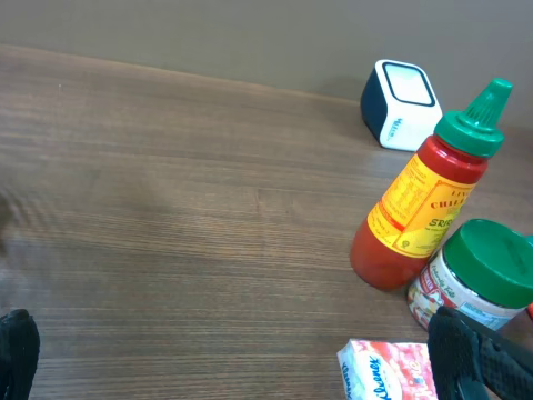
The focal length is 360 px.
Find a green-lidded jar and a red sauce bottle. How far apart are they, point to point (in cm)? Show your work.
Green-lidded jar: at (486, 276), depth ≈ 24.1 cm
Red sauce bottle: at (408, 222), depth ≈ 27.2 cm
Difference in the image plane ≈ 5.2 cm
Depth difference = 27.2 - 24.1 = 3.1 cm
Straight-line distance = sqrt(difference in the image plane^2 + depth difference^2) = sqrt(5.2^2 + 3.1^2) = 6.1 cm
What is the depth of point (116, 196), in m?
0.34
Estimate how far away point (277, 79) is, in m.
0.60
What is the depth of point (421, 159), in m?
0.26
